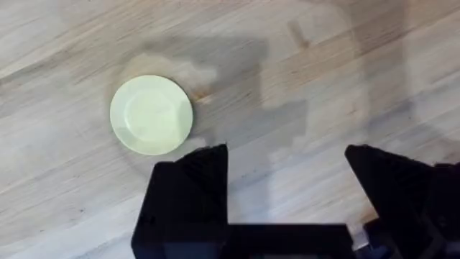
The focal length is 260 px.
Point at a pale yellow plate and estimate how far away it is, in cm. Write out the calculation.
Pixel: (152, 116)
Edges: (109, 115), (192, 115)
Size in the image = 192 − 109 = 83 px
Actual size ≈ 11.7 cm
Distance from the camera = focal length × actual size / size in the image = 260 × 11.7 / 83 = 36.7 cm
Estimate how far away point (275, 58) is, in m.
0.385
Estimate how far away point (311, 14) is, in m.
0.378
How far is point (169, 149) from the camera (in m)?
0.388
